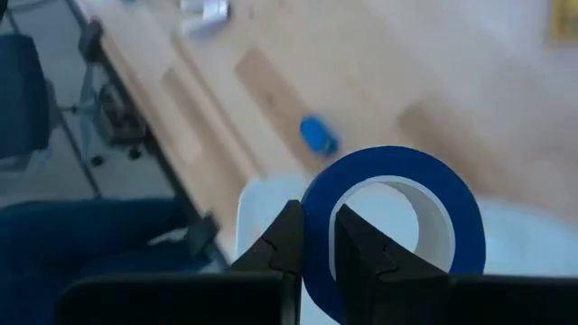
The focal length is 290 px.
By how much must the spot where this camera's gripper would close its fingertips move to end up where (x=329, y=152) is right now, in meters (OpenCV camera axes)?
(0.024, -0.029, 0.155)

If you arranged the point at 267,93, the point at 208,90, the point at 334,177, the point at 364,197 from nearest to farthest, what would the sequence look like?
the point at 334,177 → the point at 364,197 → the point at 267,93 → the point at 208,90

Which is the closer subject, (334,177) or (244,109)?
(334,177)

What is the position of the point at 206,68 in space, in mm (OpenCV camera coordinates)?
(-95, -109, 333)

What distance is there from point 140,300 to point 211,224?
0.314 metres

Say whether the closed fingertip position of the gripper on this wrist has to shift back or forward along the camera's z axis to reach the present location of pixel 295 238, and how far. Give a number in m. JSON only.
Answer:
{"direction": "back", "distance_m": 0.034}

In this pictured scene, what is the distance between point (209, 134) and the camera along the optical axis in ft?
1.104

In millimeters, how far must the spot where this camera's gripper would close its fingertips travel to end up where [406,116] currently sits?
162

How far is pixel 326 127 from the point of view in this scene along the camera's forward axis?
0.266 meters

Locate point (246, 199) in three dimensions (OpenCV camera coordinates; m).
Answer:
(-0.033, 0.026, 0.219)

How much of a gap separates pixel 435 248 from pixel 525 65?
0.564ft

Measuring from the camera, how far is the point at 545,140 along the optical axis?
0.195 metres

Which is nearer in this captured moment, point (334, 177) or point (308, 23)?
point (334, 177)

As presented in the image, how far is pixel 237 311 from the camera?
3.6cm

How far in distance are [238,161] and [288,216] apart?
0.235 m

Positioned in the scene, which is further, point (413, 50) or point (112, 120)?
point (112, 120)

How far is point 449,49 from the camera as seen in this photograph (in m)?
0.218

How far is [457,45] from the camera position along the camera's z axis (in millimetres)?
216

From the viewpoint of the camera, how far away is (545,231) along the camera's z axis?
198mm

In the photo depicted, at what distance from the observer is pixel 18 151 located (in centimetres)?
120.3

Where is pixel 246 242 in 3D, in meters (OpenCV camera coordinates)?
(-0.034, 0.061, 0.228)

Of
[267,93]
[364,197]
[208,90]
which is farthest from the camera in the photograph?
[208,90]

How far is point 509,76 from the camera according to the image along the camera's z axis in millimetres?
202

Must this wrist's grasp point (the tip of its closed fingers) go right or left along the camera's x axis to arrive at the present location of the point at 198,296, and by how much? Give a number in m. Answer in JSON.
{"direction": "left", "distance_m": 0.022}

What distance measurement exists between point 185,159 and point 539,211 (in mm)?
340

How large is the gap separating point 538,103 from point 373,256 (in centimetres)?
20.6

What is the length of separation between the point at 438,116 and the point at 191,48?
0.903 feet
